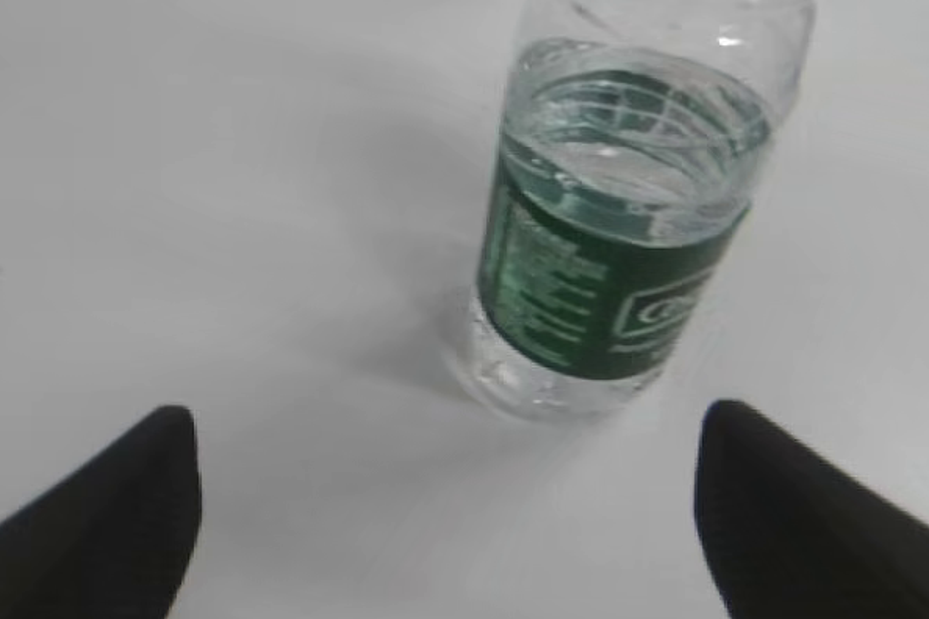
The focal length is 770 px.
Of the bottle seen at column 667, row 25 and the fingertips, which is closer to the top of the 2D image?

the bottle seen at column 667, row 25

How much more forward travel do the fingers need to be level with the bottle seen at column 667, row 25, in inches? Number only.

11.4

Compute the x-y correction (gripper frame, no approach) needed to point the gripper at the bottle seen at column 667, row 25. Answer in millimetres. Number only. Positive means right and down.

110, -35

